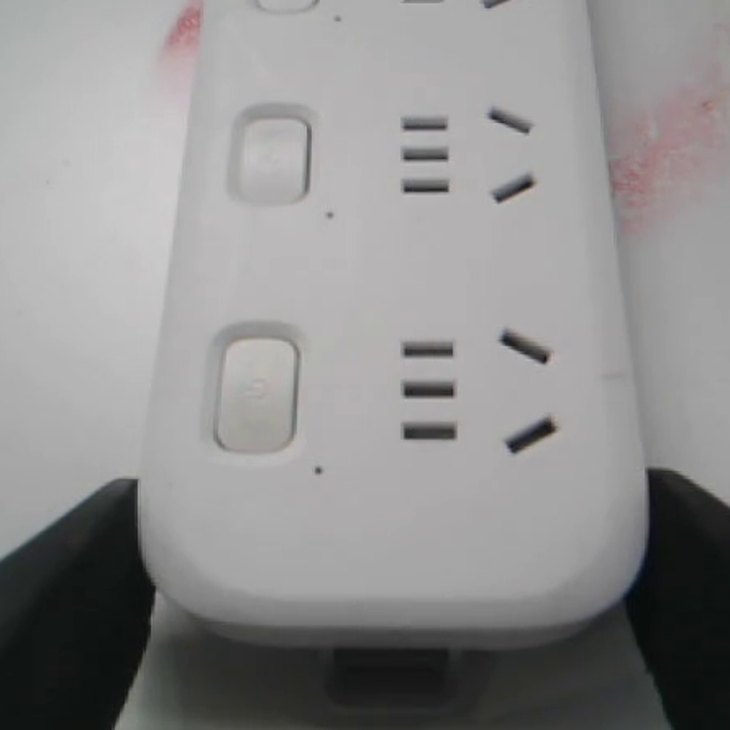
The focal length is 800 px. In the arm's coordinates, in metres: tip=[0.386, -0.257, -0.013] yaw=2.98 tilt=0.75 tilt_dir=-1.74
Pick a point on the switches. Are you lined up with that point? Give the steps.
Switches: at (258, 389)
Spot straight below the gripper: (393, 579)
Error right in the image ≈ -0.019 m
Error up in the image ≈ 0.020 m
Image right, in the arm's axes = (cos(yaw), sin(yaw)) = (cos(2.98), sin(2.98)) = (-0.987, 0.161)
Image up, in the arm's axes = (-sin(yaw), cos(yaw)) = (-0.161, -0.987)
Move = error right × image right + error up × image up = -0.019 × (-0.987, 0.161) + 0.020 × (-0.161, -0.987) = (0.016, -0.023) m
Goal = tip + move = (0.386, -0.257) + (0.016, -0.023) = (0.402, -0.280) m
Distance to move = √(0.016² + (-0.023)²) = 0.028 m
Lined up (within 0.02 m)? 0.028 ≥ 0.02, so no
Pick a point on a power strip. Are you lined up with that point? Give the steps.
Power strip: at (387, 323)
Spot straight below the gripper: (393, 579)
Error right in the image ≈ -0.002 m
Error up in the image ≈ 0.030 m
Image right, in the arm's axes = (cos(yaw), sin(yaw)) = (cos(2.98), sin(2.98)) = (-0.987, 0.161)
Image up, in the arm's axes = (-sin(yaw), cos(yaw)) = (-0.161, -0.987)
Move = error right × image right + error up × image up = -0.002 × (-0.987, 0.161) + 0.030 × (-0.161, -0.987) = (-0.003, -0.030) m
Goal = tip + move = (0.386, -0.257) + (-0.003, -0.030) = (0.383, -0.287) m
Distance to move = √((-0.003)² + (-0.030)²) = 0.030 m
Lined up (within 0.02 m)? 0.030 ≥ 0.02, so no
